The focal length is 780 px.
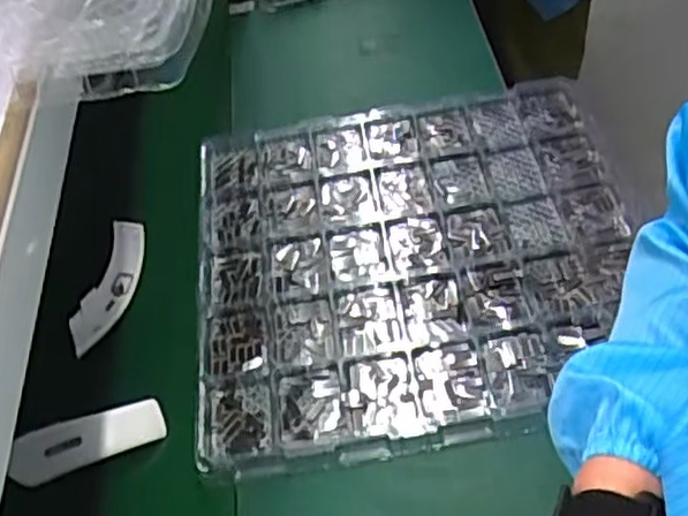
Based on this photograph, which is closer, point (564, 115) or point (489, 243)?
point (489, 243)

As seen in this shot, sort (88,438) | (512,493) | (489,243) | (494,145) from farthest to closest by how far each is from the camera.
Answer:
(494,145) > (489,243) > (88,438) > (512,493)

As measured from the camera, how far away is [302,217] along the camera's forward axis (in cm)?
97.2

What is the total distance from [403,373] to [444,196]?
261 mm

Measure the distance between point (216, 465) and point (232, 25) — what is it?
2.693 ft

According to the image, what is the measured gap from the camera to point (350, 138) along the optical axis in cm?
105.9

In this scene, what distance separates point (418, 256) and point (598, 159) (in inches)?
10.70

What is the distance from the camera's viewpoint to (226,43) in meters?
1.348

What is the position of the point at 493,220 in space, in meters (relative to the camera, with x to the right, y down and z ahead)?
(0.180, -0.045, 0.929)

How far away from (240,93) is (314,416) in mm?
826

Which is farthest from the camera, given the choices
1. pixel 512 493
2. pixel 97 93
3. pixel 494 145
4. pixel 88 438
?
pixel 494 145

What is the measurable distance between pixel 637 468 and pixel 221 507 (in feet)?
2.196

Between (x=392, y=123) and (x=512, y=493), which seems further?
(x=392, y=123)

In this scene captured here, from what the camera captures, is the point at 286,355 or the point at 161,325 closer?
the point at 286,355

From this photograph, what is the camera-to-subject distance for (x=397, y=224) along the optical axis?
0.941m

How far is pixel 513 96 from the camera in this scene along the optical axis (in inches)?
41.51

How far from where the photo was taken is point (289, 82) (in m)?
1.471

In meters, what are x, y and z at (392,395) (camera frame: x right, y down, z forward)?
(0.049, 0.139, 0.788)

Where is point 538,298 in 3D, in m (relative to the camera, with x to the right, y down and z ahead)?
(0.211, 0.044, 0.835)

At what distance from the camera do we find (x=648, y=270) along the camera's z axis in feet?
1.439

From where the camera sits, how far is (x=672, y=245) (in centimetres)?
42.7

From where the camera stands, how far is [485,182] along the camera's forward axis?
96.8cm

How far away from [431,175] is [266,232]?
21.9 centimetres
